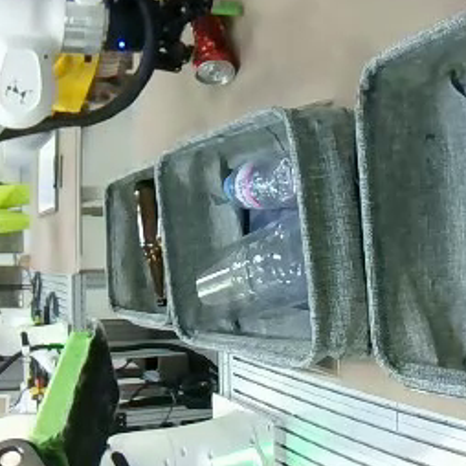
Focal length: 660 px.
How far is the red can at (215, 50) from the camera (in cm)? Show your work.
True span ~ 8.9 cm
Opposite edges: (215, 15), (215, 83)
Span in pixels = 83 - 15 = 68 px
Distance = focal length * true span / span in pixels = 660 * 8.9 / 68 = 86.4 cm
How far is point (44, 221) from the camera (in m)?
2.933
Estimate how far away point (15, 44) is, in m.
0.717
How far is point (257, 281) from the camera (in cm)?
62.8
